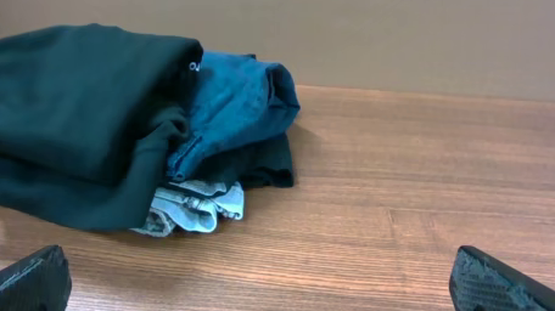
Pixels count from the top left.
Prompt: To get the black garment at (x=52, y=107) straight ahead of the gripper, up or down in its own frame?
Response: down

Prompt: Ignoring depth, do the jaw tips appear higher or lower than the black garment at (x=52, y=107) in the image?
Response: lower

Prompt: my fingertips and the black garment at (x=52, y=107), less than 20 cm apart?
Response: no

